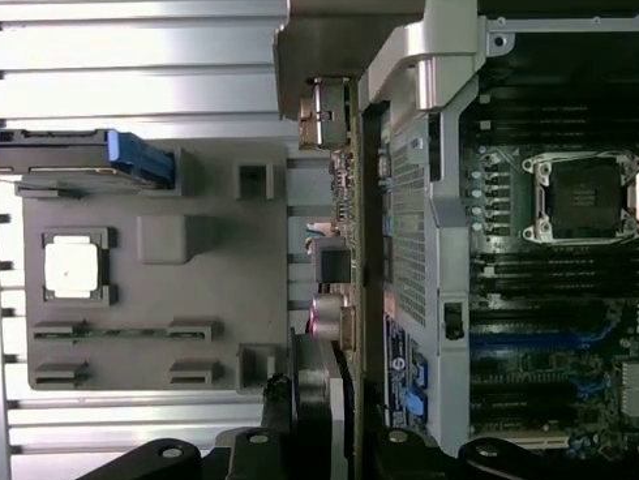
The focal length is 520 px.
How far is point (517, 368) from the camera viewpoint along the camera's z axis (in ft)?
1.407

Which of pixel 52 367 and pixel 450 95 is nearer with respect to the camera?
pixel 450 95

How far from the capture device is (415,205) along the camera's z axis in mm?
314

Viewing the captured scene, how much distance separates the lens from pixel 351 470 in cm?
11.7

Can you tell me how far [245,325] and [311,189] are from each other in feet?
0.413

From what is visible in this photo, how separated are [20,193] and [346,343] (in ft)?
1.129

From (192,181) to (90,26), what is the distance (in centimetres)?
15.7

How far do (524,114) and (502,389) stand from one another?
0.225 meters

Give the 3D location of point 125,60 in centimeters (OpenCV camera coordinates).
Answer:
(-16.2, -15.0, 42.0)

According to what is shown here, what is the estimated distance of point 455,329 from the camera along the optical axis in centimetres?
27.1

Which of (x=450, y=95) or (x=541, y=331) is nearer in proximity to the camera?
(x=450, y=95)

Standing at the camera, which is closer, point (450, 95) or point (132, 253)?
point (450, 95)

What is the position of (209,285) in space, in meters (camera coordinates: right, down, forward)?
(-0.092, 0.038, 0.425)

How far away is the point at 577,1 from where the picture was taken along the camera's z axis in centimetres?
26.8

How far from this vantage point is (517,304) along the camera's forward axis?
424mm

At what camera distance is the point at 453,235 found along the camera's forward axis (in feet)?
0.880

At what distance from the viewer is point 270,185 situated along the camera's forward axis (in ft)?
1.265

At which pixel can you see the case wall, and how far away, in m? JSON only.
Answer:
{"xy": [411, 223], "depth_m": 0.323}
